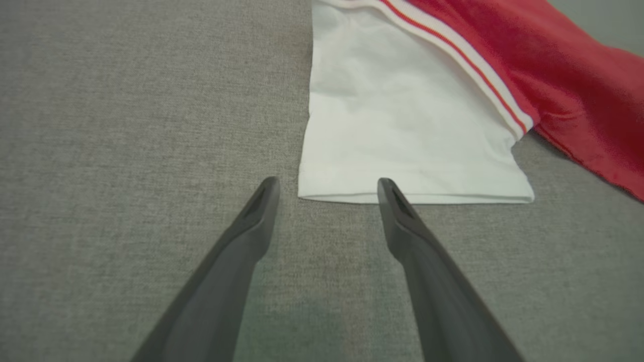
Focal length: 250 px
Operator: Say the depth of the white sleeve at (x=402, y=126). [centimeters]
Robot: ~14.1 centimetres
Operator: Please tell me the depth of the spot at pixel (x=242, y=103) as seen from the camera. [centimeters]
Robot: ~13.8 centimetres
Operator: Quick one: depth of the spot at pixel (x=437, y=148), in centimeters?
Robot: ~13.9 centimetres
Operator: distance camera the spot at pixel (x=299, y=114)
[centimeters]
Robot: ~14.1 centimetres
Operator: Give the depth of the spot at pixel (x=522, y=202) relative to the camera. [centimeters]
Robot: ~14.1 centimetres
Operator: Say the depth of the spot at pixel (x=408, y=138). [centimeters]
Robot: ~13.9 centimetres
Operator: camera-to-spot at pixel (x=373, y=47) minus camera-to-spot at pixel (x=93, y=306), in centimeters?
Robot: ~4.9 centimetres
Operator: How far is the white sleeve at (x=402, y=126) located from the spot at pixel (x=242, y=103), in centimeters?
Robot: ~9.2 centimetres
